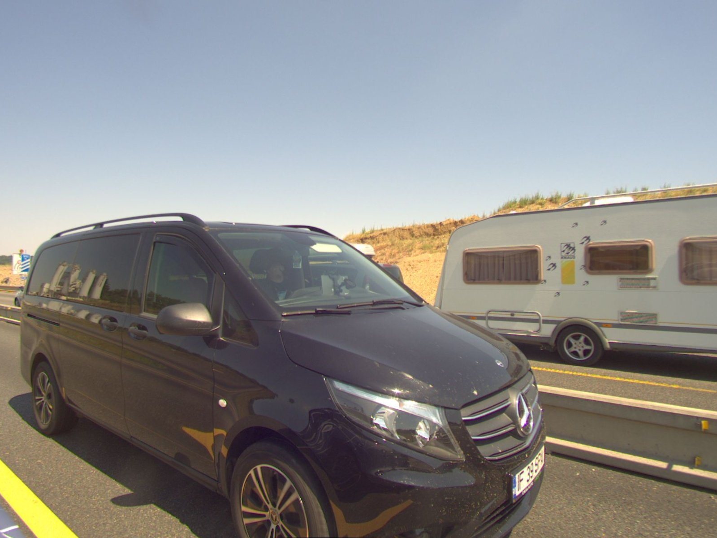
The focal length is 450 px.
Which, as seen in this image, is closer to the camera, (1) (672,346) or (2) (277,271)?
(2) (277,271)

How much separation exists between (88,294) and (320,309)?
2258 millimetres

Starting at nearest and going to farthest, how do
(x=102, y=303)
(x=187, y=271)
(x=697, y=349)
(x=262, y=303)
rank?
(x=262, y=303) < (x=102, y=303) < (x=187, y=271) < (x=697, y=349)

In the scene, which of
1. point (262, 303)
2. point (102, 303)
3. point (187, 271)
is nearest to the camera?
point (262, 303)

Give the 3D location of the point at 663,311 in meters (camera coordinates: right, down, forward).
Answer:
(4.22, 0.57, 6.55)

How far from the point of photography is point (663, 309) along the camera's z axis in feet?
21.5

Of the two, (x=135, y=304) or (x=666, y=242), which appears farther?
(x=666, y=242)

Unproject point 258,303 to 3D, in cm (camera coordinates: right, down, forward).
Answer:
(-82, 27, 358)

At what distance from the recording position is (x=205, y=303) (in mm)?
4640

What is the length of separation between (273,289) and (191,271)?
3.45ft

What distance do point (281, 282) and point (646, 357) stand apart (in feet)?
18.0

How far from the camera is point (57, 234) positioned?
4136 millimetres

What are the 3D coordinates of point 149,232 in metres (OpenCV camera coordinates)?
(-1.97, -0.33, 4.06)

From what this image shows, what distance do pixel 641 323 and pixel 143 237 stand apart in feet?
21.8

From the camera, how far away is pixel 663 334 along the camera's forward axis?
6517 millimetres

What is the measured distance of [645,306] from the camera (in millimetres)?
6684

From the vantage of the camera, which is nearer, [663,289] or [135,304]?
[135,304]

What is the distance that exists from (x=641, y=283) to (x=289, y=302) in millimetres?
5430

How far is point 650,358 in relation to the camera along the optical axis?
6655 mm

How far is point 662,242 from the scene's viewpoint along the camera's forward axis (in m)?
6.55

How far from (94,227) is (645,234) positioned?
7.04m

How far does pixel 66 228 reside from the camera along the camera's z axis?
13.6 ft

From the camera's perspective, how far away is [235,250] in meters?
4.55
